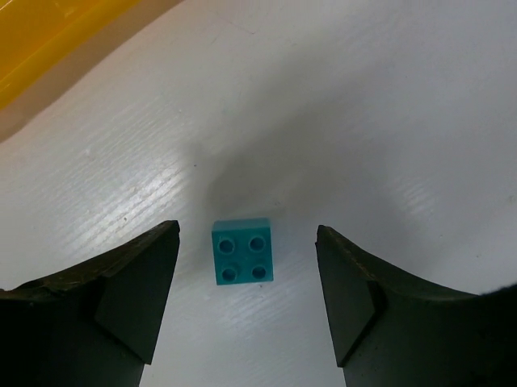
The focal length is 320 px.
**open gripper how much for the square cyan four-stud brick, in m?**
The width of the square cyan four-stud brick is 0.031 m.

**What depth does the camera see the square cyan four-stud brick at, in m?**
The distance between the camera and the square cyan four-stud brick comes out to 0.169 m.

